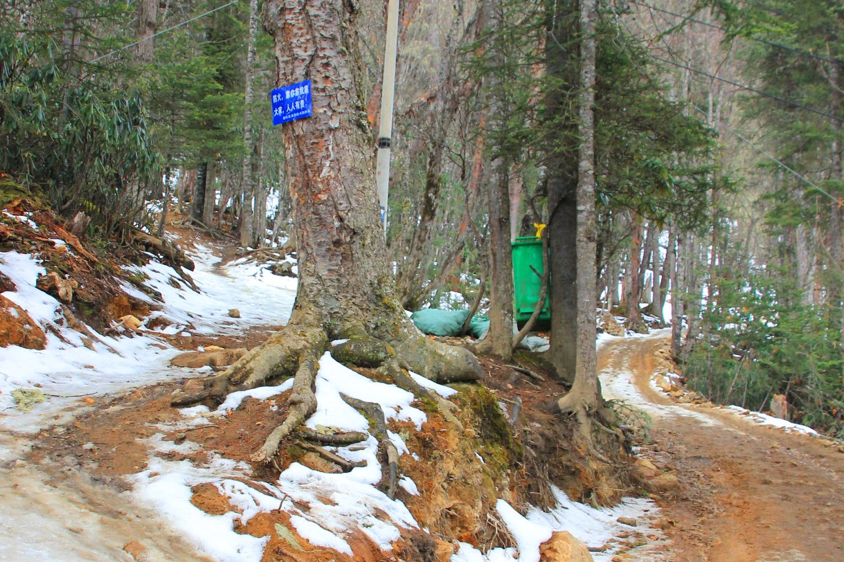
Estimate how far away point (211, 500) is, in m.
3.37
